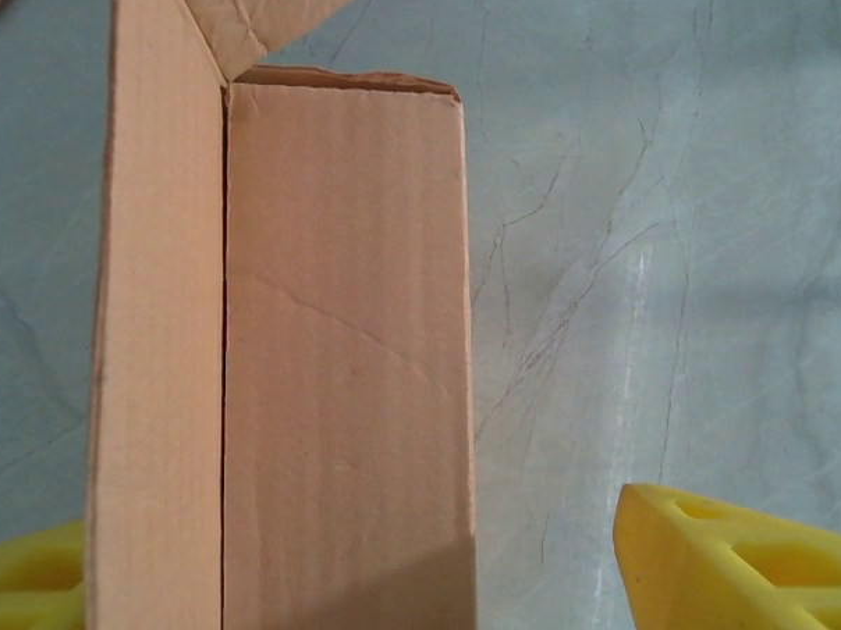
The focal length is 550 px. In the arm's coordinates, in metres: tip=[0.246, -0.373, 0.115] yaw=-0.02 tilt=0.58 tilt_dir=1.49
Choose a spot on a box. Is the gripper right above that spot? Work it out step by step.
Box: pixel (280, 487)
Going straight down, the gripper lands at: (421, 515)
Error right in the picture ≈ -0.021 m
Error up in the picture ≈ 0.009 m
Picture right, in the arm's axes = (cos(yaw), sin(yaw)) = (cos(-0.02), sin(-0.02)) = (1.000, -0.020)
Picture up, in the arm's axes = (-sin(yaw), cos(yaw)) = (0.020, 1.000)
Move = error right × picture right + error up × picture up = -0.021 × (1.000, -0.020) + 0.009 × (0.020, 1.000) = (-0.021, 0.009) m
Target = tip + move = (0.246, -0.373) + (-0.021, 0.009) = (0.225, -0.364) m
Distance to move = √((-0.021)² + 0.009²) = 0.023 m
Lined up (within 0.02 m)? 0.023 ≥ 0.02, so no
